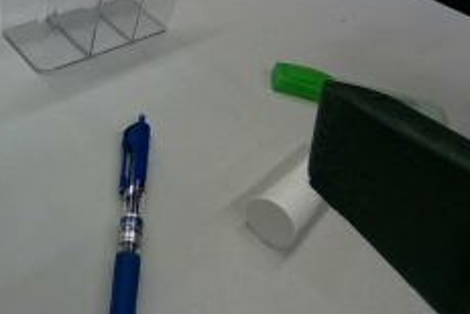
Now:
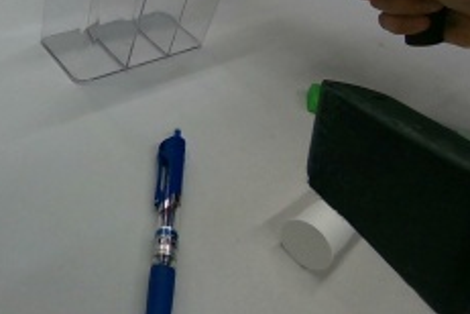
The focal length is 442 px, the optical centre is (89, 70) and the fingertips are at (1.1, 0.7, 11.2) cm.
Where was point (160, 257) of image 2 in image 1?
[125, 245]
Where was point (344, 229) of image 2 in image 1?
[308, 204]
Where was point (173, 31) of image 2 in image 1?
[137, 16]
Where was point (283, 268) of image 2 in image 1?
[249, 247]
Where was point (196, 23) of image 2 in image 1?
[159, 7]
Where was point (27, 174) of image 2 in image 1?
out of view
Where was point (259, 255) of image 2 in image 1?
[225, 236]
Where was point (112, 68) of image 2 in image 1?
[76, 56]
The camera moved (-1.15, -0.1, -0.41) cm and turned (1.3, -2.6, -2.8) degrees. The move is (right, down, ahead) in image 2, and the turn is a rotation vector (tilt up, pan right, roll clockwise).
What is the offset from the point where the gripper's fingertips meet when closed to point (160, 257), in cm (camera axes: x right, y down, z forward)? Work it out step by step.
Same point in image 1: (125, 245)
Lens distortion: small
Corrected for the turn = (125, 245) rotated by (-1.3, 2.6, 2.8) degrees = (137, 260)
Parallax in x = 137 − 160 = -23 px
Pixels from centre = 137 − 89 = 48 px
Depth = (focal length × move right − pixels from centre × move ahead) ÷ parallax = (442 × (-1.15) − 48 × (-0.41)) ÷ (-23) = (-508.3 − (-19.68)) ÷ (-23) = -488.62 ÷ (-23) = 21.2 cm
Right of the camera = (x − centre x) × depth ÷ focal length = (160 − 89) × 21.2 ÷ 442 = 3.4 cm
Down from the camera = (y − centre y) × depth ÷ focal length = (257 − 70) × 21.2 ÷ 442 = 9.0 cm
Offset = (right, down, depth) − fingertips = (3.4, 9.0, 21.2) − (1.1, 0.7, 11.2) = (2.3, 8.3, 10.0) cm
Between the fingers? no
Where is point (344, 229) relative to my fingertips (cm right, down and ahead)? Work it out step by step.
Same point in image 1: (308, 204)
Lens distortion: small, but the point shifts too little to triangulate reliably
Estimated depth ≈ 21.9 cm
Right of the camera ≈ 12.8 cm
Down from the camera ≈ 7.9 cm
Offset = (right, down, depth) − fingertips = (12.8, 7.9, 21.9) − (1.1, 0.7, 11.2) = (11.7, 7.2, 10.7) cm
Between the fingers? no
